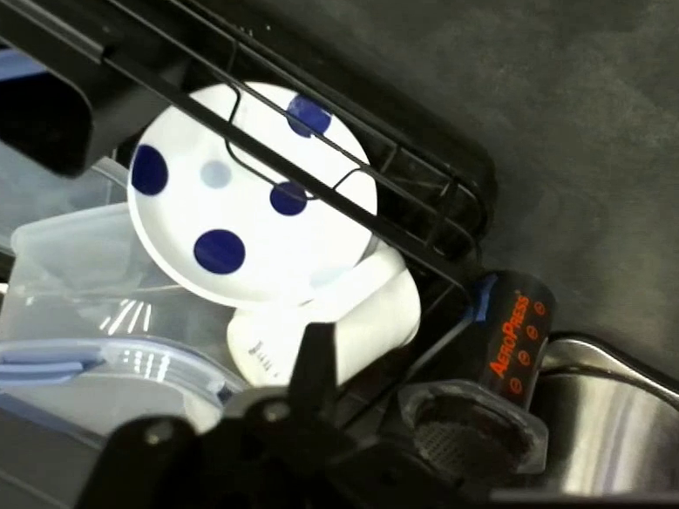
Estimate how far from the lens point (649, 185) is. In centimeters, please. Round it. 37
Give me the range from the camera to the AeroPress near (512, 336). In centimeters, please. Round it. 42
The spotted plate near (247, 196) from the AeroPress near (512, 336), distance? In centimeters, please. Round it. 20
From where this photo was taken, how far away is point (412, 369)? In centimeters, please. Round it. 39
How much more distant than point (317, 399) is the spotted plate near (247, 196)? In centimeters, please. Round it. 27
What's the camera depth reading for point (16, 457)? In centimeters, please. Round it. 52
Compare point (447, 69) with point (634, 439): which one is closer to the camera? point (447, 69)
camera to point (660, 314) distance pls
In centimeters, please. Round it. 43
